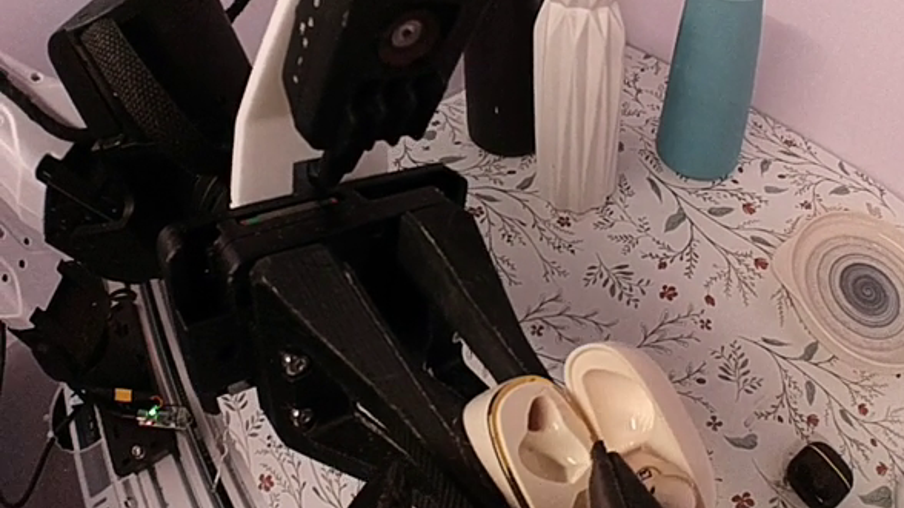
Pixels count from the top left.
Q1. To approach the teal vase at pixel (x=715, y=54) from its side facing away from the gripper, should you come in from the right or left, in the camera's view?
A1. right

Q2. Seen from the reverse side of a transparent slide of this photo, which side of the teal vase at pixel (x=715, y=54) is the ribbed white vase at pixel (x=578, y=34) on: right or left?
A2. right

